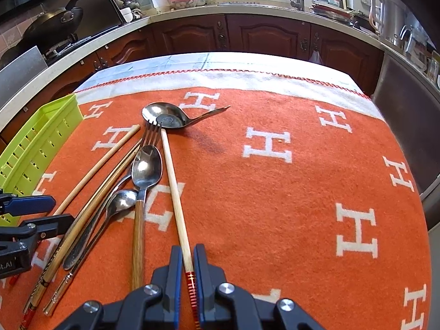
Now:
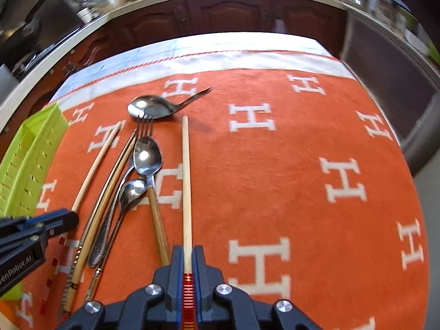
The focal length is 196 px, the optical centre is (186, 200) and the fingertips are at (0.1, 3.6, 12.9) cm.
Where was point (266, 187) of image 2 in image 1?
[268, 226]
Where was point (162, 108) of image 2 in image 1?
[175, 119]
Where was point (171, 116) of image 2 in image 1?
[182, 129]
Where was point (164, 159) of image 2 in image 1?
[164, 174]
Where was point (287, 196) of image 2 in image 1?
[289, 241]
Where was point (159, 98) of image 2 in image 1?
[175, 108]
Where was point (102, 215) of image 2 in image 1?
[88, 218]
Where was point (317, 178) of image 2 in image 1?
[329, 225]
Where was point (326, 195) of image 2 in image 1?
[334, 247]
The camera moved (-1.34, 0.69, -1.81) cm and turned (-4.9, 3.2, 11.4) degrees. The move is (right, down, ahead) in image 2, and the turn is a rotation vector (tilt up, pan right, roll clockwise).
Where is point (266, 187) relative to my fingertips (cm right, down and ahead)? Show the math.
In image 1: (268, 226)
Lens distortion: small
With the camera's turn undone = (268, 226) rotated by (4.9, -3.2, -11.4) degrees = (257, 194)
Parallax in x = 257 − 266 = -9 px, too small to triangulate
Estimated depth ≈ 15.1 cm
Right of the camera ≈ 6.6 cm
Down from the camera ≈ -1.1 cm
Offset = (right, down, depth) − fingertips = (6.6, -1.1, 15.1) − (0.1, 3.6, 12.9) = (6.5, -4.7, 2.2) cm
If I closed now, would that point be between the fingertips? no
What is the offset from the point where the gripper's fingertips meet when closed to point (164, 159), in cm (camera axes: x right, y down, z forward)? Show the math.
In image 1: (164, 174)
Lens distortion: small
With the camera's turn undone = (164, 174) rotated by (4.9, -3.2, -11.4) degrees = (146, 163)
Parallax in x = 146 − 164 = -18 px
Pixels from centre = 146 − 186 = -40 px
Depth = (focal length × move right − pixels from centre × move ahead) ÷ parallax = (196 × (-1.34) − (-40) × (-1.81)) ÷ (-18) = (-262.64 − 72.4) ÷ (-18) = -335.04 ÷ (-18) = 18.6 cm
Right of the camera = (x − centre x) × depth ÷ focal length = (164 − 186) × 18.6 ÷ 196 = -2.1 cm
Down from the camera = (y − centre y) × depth ÷ focal length = (159 − 200) × 18.6 ÷ 196 = -3.9 cm
Offset = (right, down, depth) − fingertips = (-2.1, -3.9, 18.6) − (0.1, 3.6, 12.9) = (-2.2, -7.5, 5.7) cm
If I closed now, would that point be between the fingertips? no
